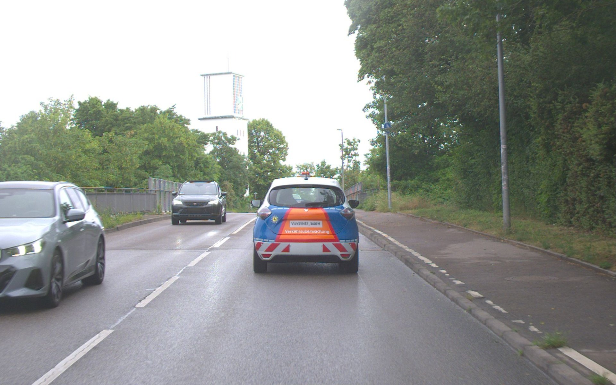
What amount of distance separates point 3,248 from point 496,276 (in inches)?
283

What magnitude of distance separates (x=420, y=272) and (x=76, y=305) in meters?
6.58

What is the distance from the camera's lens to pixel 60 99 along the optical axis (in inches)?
3079

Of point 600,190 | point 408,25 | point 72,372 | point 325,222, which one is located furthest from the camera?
point 408,25

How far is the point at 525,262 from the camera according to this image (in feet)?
59.5

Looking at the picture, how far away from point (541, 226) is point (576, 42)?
4.30 m

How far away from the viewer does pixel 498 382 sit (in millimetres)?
8372

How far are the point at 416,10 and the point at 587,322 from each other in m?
24.7

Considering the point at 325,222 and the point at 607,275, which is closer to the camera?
the point at 607,275

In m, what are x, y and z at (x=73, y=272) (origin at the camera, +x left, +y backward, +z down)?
(2.88, -13.62, 1.04)

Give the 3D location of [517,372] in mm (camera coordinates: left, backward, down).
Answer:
(-1687, -8768, 1454)

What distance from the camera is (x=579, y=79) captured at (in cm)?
2486

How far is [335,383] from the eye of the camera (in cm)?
821

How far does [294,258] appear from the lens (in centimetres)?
1667

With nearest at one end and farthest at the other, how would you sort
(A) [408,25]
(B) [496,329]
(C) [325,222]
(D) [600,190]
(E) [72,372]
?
(E) [72,372]
(B) [496,329]
(C) [325,222]
(D) [600,190]
(A) [408,25]

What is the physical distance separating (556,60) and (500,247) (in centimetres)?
524

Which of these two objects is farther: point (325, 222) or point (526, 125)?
point (526, 125)

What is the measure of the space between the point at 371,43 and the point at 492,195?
6947mm

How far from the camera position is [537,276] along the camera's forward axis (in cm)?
1581

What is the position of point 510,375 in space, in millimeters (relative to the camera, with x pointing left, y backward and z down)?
(-1610, -8637, 1460)

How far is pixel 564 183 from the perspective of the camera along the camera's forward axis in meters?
26.0

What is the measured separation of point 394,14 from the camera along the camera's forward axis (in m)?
38.7

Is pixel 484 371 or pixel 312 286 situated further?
pixel 312 286
